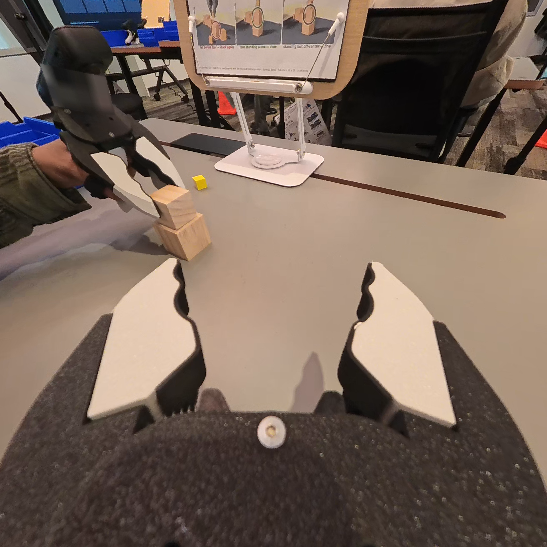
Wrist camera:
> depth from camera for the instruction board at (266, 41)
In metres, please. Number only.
0.367
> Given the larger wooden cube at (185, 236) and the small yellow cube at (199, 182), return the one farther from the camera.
small yellow cube
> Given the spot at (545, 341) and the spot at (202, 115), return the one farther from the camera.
spot at (202, 115)
